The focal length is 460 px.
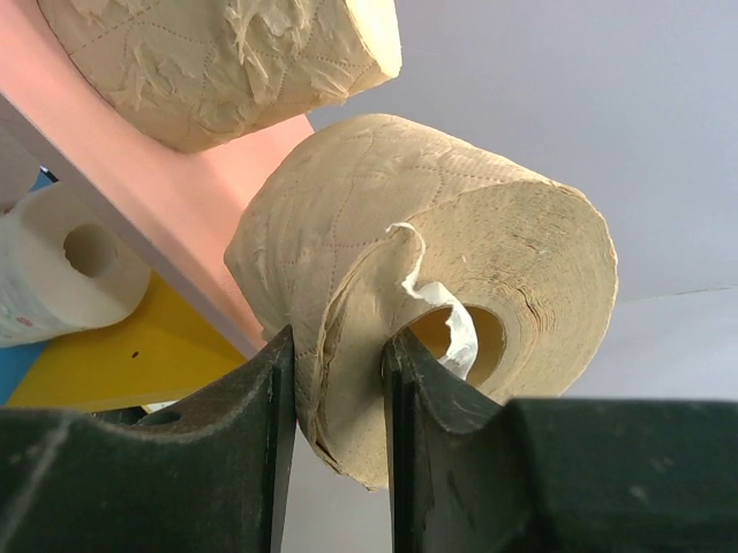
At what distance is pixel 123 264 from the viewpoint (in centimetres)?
34.9

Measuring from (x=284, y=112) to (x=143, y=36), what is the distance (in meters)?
0.058

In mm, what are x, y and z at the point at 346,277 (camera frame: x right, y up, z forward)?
(-6, 1, 110)

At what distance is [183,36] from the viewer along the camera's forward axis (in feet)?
0.518

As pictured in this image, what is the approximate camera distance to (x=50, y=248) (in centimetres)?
29.9

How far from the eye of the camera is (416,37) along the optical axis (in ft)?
1.463

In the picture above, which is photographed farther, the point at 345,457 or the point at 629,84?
the point at 629,84

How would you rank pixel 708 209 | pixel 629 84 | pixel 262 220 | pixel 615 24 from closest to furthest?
pixel 262 220
pixel 615 24
pixel 629 84
pixel 708 209

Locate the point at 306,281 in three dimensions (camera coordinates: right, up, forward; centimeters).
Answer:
(-1.7, 0.0, 12.1)

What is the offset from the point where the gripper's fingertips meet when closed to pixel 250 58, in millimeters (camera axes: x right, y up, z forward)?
(-35, 98, 14)

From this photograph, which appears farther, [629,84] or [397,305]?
[629,84]

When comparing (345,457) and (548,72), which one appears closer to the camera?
(345,457)

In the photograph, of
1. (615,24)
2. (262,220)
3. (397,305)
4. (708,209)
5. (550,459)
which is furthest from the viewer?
(708,209)

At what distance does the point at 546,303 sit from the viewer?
0.141 metres

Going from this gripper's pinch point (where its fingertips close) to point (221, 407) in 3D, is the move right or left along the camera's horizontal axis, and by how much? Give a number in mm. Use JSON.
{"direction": "left", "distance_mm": 17}

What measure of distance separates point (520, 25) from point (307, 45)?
353 mm

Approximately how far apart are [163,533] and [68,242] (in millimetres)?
327

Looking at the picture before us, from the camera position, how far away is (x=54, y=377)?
35.2 cm

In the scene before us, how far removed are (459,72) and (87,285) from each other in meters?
0.393

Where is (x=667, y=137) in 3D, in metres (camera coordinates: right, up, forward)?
(0.321, 0.155, 0.484)

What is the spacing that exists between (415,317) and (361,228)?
0.027 meters

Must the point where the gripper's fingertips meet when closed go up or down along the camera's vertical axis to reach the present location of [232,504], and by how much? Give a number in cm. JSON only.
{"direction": "down", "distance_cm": 1.6}

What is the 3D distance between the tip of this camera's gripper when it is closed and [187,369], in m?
0.184

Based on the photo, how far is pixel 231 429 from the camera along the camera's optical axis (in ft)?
0.216

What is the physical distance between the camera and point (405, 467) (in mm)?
91

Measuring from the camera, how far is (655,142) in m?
0.490

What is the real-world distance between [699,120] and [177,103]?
0.517m
